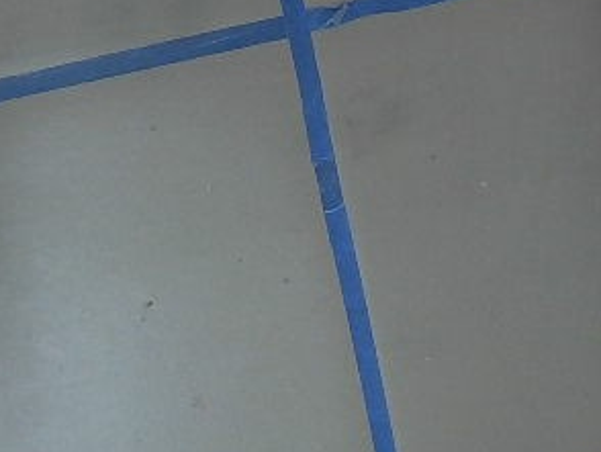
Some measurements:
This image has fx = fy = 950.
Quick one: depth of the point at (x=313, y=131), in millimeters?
429
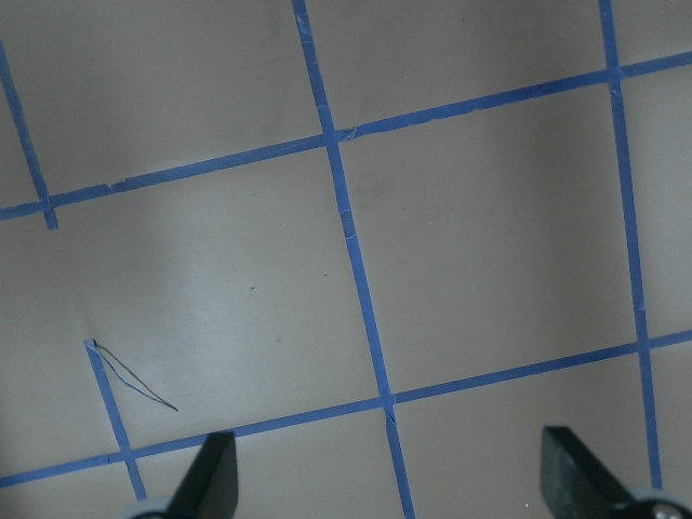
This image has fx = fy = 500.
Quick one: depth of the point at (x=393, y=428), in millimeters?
467
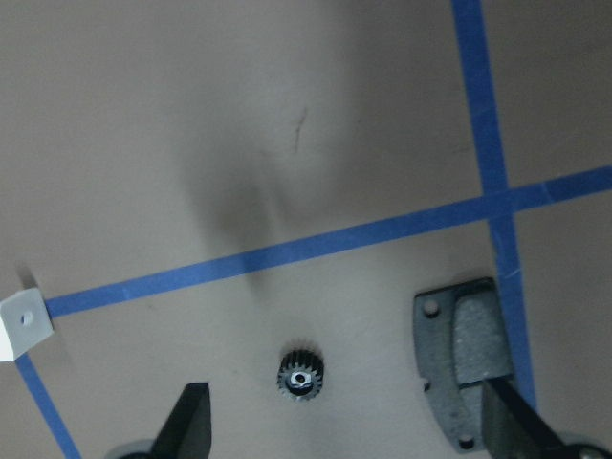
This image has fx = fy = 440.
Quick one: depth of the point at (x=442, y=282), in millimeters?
194
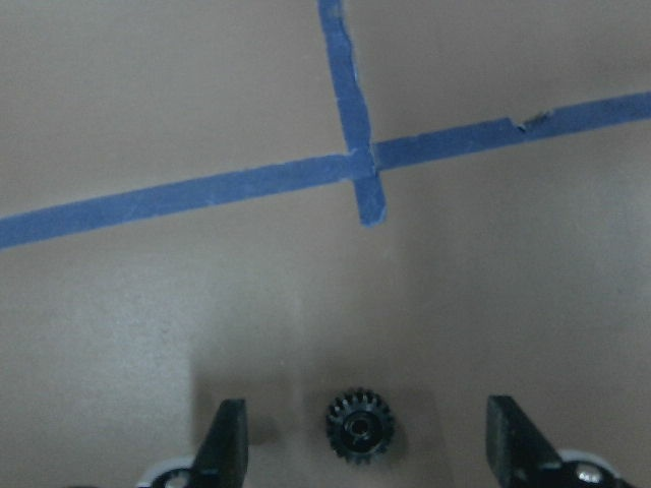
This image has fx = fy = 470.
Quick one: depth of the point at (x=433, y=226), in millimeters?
163
